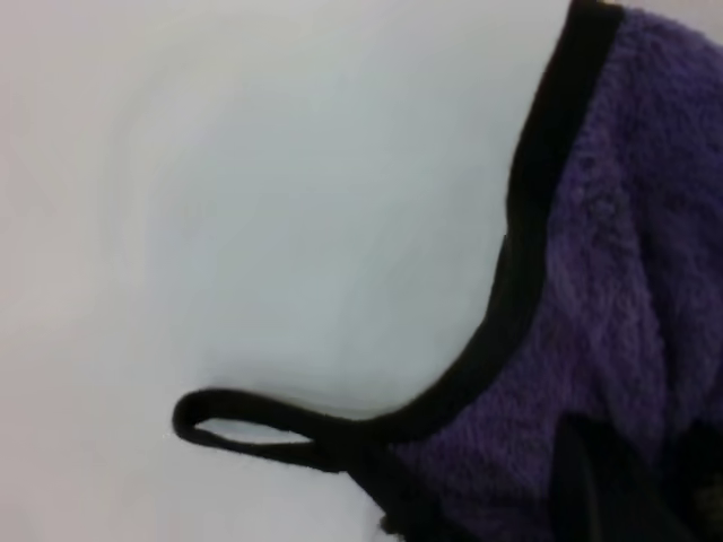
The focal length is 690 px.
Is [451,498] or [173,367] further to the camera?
[173,367]

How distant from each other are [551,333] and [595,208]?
2.4 cm

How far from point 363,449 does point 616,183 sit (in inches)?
2.86

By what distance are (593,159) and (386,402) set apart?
6.5 centimetres

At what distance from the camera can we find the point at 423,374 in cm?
14.7

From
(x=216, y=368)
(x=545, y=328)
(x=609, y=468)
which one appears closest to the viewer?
(x=609, y=468)

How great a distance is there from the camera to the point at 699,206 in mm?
115

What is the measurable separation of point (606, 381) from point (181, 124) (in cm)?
10.9

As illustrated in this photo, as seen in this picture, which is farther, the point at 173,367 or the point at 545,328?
the point at 173,367

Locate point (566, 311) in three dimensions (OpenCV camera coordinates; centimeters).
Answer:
(3.8, 0.6, 12.5)

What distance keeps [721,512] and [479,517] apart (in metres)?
0.043

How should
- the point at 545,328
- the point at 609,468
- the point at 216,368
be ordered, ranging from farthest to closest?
the point at 216,368 > the point at 545,328 > the point at 609,468

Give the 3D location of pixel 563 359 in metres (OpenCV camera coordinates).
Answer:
(0.038, 0.015, 0.126)

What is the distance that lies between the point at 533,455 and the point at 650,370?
0.027m

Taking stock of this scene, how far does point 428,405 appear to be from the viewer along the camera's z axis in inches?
5.52

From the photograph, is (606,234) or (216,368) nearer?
(606,234)

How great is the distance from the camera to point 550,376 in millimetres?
128

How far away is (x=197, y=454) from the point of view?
0.541 ft

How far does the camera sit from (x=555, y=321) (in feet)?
0.415

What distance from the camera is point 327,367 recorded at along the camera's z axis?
0.153 metres

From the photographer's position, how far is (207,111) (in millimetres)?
161

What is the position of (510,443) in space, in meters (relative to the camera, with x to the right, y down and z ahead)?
(0.029, 0.032, 0.131)

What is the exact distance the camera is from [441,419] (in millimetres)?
138
